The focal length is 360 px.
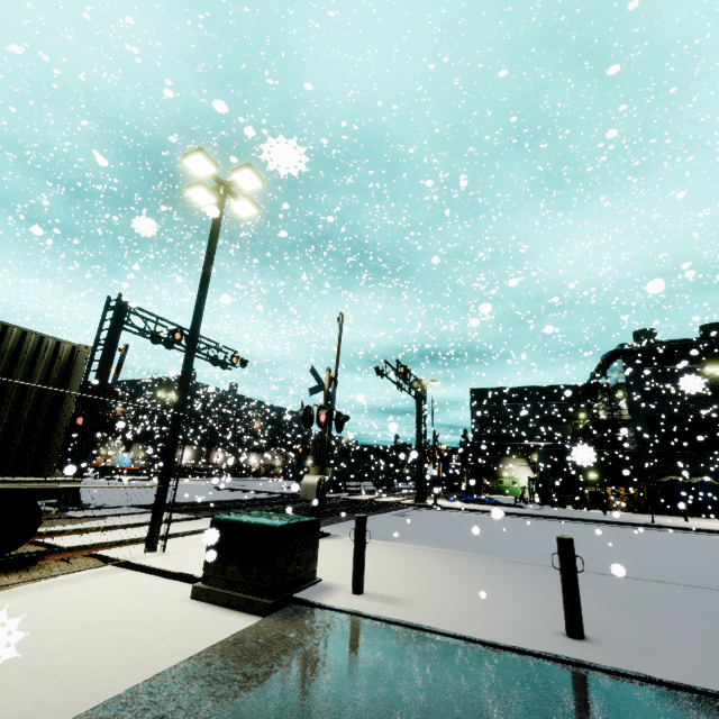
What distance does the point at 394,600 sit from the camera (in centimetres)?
559

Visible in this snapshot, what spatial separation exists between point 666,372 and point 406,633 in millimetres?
39227

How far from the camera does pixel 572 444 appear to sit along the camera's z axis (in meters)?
46.3

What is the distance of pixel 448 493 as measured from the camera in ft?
139

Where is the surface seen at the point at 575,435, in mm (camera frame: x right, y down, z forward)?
(26882, 9426, 44688)

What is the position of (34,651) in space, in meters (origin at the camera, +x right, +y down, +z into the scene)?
(-3.49, 3.13, 3.86)

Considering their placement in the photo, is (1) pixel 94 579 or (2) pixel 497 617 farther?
(1) pixel 94 579

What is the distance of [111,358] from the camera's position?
626 inches

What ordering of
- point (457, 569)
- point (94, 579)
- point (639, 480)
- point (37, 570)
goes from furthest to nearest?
point (639, 480), point (457, 569), point (94, 579), point (37, 570)

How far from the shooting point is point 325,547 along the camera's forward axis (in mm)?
9141

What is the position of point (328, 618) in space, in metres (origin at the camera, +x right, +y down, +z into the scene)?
(-0.42, 3.55, 4.93)

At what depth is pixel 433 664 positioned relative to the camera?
12.7ft

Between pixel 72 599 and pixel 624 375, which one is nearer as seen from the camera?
pixel 72 599

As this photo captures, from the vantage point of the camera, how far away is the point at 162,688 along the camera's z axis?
10.6 feet

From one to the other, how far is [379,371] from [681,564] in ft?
51.4

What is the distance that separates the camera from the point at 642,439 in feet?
104

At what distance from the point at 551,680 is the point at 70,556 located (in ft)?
27.5

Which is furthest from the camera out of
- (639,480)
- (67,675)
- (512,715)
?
(639,480)

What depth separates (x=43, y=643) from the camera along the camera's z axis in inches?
159

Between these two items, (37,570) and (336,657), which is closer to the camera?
(336,657)

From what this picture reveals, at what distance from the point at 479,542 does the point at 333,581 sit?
841cm

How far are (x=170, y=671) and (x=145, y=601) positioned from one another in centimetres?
238

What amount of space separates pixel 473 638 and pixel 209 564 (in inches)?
158
